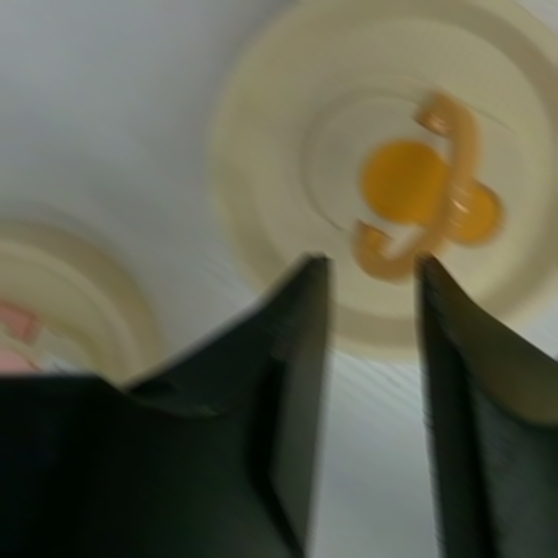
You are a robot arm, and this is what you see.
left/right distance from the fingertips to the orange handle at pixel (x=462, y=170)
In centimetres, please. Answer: 2.6 centimetres to the right.
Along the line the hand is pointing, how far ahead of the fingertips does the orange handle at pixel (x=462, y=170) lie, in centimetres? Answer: ~3.6 centimetres.
